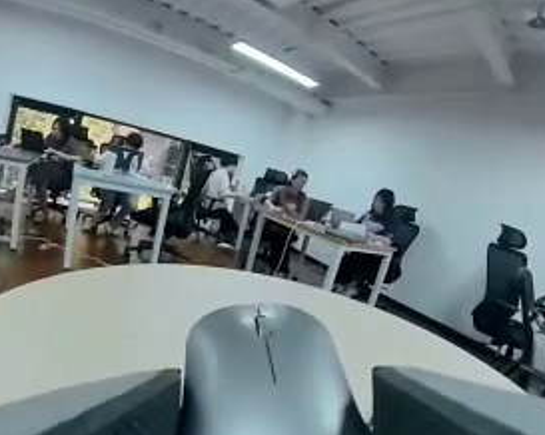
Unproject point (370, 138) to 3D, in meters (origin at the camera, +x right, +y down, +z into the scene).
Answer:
(1.337, -1.091, 3.960)

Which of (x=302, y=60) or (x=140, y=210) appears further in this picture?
(x=302, y=60)

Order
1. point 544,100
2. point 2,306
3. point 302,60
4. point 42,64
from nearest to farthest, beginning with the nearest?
point 2,306
point 544,100
point 42,64
point 302,60

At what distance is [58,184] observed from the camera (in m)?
3.040

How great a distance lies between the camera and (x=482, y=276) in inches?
103.29

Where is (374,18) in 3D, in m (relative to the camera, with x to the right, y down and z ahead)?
(1.062, -2.110, 2.776)

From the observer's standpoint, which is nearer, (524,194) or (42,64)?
(524,194)

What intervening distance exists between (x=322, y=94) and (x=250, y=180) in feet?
6.190

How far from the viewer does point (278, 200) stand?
11.111 feet

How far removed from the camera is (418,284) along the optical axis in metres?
3.170

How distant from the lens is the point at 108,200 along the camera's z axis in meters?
3.062

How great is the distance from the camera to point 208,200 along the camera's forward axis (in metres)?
4.043

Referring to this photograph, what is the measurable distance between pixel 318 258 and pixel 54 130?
373.7 cm

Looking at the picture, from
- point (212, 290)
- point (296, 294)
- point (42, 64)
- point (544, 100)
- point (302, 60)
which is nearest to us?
point (212, 290)

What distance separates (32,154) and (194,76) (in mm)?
2600

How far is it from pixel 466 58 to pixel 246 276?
11.809 feet

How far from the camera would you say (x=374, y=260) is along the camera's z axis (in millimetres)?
2890

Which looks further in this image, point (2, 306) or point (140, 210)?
point (140, 210)

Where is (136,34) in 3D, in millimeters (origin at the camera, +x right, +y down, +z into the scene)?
(-1675, -2262, 3243)

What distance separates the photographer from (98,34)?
11.044 ft

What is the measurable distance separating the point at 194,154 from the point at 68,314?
437.8 centimetres

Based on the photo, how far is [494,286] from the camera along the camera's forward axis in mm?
1984

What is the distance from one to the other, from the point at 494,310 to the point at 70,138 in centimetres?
442.3
